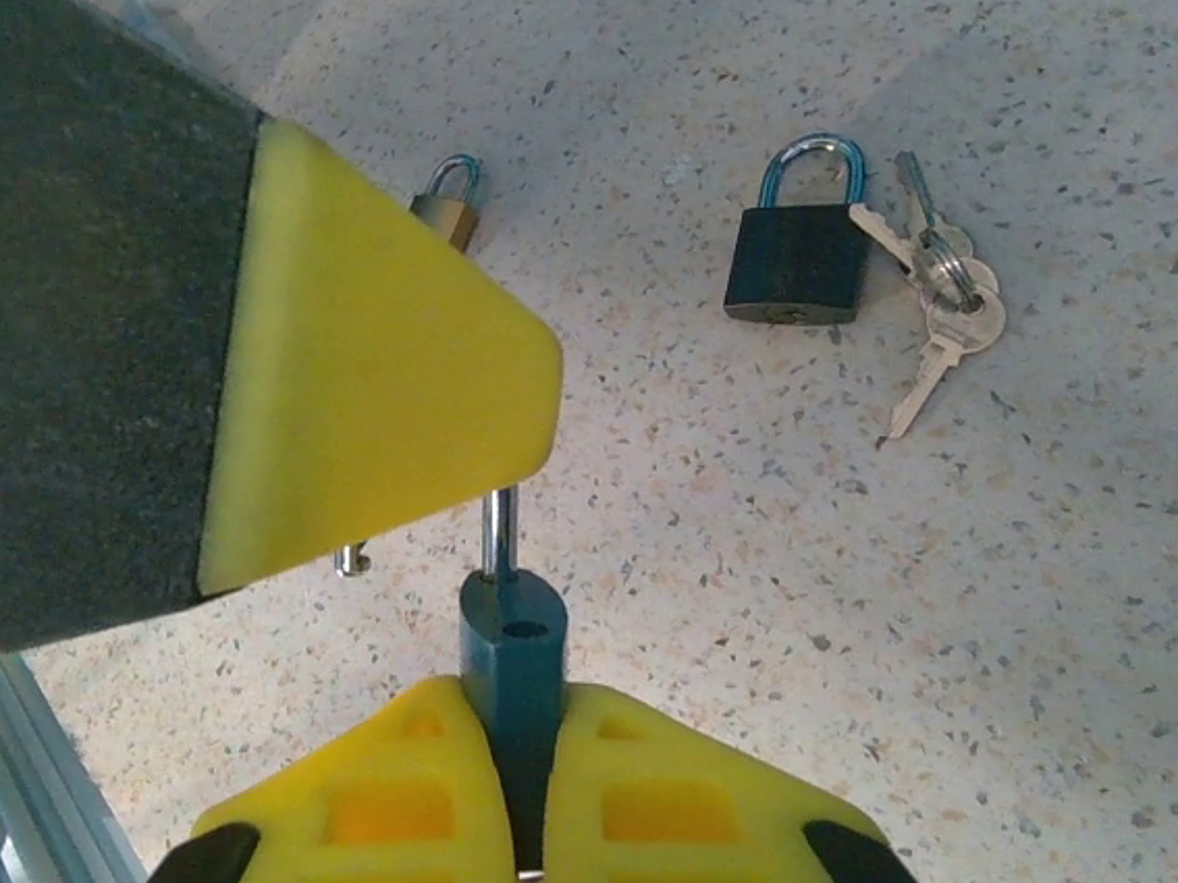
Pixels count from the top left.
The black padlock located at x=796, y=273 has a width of 1.3 inches.
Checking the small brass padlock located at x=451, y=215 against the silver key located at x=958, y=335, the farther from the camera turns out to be the small brass padlock.
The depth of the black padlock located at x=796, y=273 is 7.8 inches.
